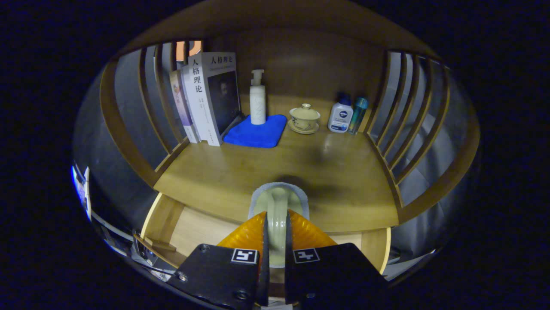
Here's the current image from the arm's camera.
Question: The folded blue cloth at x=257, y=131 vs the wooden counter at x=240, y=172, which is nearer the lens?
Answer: the wooden counter

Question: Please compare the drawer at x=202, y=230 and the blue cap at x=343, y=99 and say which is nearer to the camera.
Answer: the drawer

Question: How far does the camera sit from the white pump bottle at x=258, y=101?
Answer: 13.6 inches

